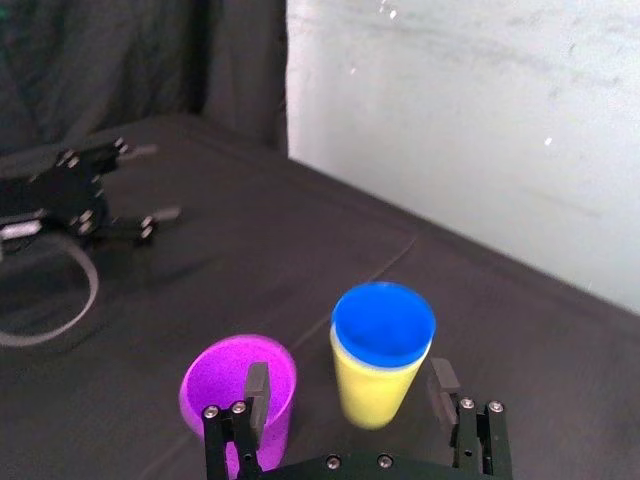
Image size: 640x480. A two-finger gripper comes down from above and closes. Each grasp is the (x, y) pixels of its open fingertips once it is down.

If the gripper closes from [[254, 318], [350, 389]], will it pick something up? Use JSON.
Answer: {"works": false, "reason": "finger_hits_object"}

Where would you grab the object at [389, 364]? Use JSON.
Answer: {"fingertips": [[317, 334], [442, 359]]}

